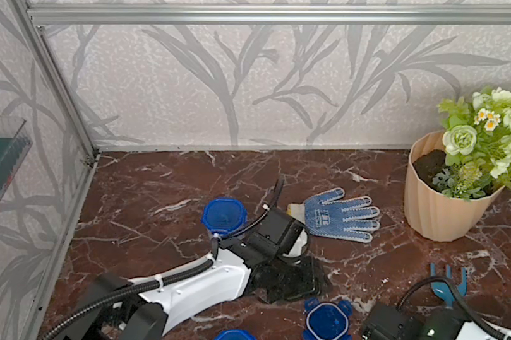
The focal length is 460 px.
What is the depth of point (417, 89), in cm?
114.0
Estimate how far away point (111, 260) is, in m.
1.025
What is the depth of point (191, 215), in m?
1.099
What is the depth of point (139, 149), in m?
1.254
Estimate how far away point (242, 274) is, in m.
0.630
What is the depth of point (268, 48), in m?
1.047
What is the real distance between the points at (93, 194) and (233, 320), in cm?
49.6
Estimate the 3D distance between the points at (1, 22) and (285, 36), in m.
0.565
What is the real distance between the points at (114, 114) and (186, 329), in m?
0.593
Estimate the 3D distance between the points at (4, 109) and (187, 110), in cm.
40.1
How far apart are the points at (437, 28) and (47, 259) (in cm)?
102.7
